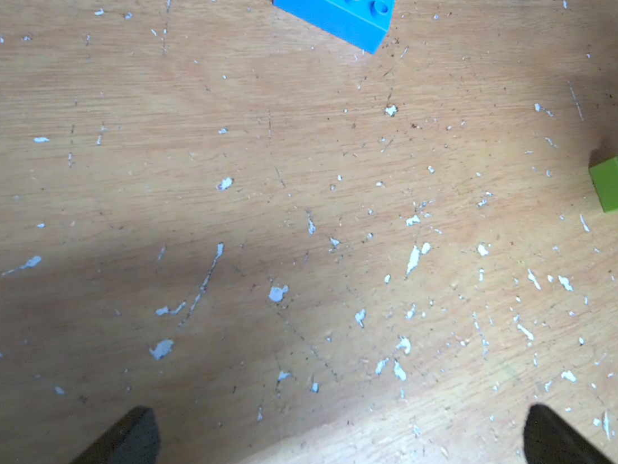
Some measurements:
Which way and how far, horizontally and vertically, to line the fingers up with the blue brick at [343, 1]?
Answer: 0.7 cm to the right and 9.0 cm up should do it.
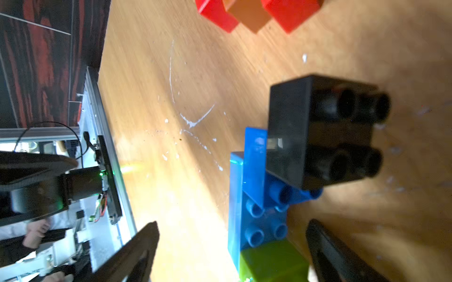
Which way and how far, horizontally and vertically, to line the fingers up with the green brick?
Answer: 3.0 cm to the right and 0.3 cm down should do it.
